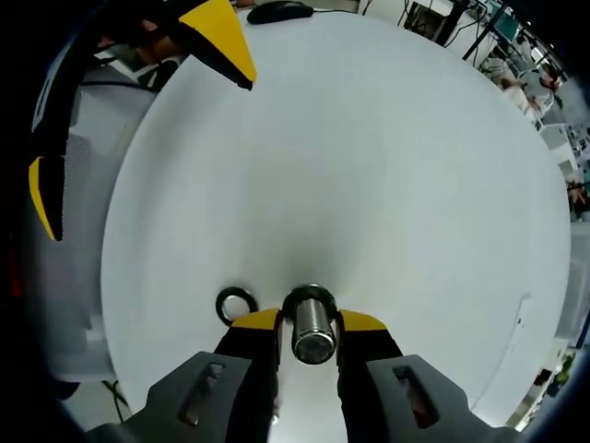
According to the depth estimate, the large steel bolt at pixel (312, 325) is 0.079 m from the camera.
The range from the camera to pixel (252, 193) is 0.143 m.
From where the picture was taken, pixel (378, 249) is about 0.137 m away.
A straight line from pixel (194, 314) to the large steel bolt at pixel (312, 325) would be 0.112 m long.
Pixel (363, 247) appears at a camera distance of 0.137 m.
